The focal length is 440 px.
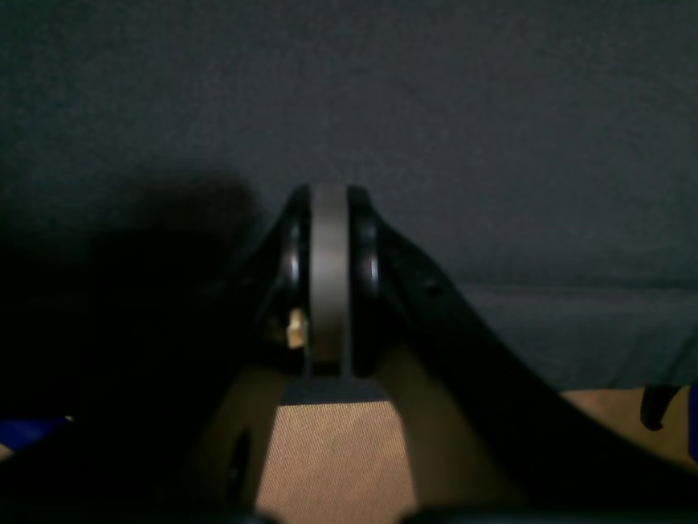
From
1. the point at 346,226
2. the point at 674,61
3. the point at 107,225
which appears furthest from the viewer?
the point at 674,61

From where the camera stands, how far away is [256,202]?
155 mm

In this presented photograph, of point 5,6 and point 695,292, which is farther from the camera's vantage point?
point 695,292

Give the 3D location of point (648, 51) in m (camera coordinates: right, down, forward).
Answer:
(0.126, -0.089, 0.186)

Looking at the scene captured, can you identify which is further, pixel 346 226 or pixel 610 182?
pixel 610 182

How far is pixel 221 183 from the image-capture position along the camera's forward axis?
0.491 ft

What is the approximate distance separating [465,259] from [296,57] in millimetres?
105

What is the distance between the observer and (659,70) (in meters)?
0.190

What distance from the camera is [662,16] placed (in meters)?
0.182

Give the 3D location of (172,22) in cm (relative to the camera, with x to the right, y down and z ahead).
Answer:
(-5.4, -7.3, 13.1)

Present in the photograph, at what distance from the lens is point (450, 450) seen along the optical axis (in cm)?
6.3

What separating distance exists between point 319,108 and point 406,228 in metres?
0.058

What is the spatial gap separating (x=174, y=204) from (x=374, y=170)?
0.072 metres

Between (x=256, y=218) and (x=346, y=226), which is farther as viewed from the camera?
(x=256, y=218)

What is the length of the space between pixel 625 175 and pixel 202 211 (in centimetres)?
18.5

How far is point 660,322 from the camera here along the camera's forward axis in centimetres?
23.6

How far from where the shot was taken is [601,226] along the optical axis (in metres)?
0.207

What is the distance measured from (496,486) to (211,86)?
0.443ft

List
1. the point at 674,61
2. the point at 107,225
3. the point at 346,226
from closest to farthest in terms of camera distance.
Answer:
1. the point at 346,226
2. the point at 107,225
3. the point at 674,61

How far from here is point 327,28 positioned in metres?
0.145

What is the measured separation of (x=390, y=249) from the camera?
0.296 ft

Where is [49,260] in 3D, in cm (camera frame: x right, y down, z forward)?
(-9.8, 0.0, 14.1)

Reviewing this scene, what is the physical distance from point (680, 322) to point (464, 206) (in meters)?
0.155
